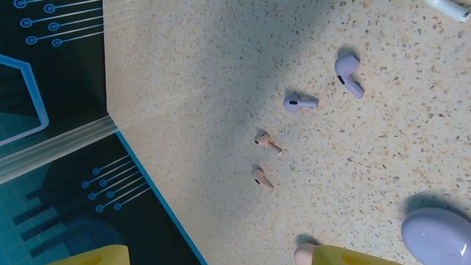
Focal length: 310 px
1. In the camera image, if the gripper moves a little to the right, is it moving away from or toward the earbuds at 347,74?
toward
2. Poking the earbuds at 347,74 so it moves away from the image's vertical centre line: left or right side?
left
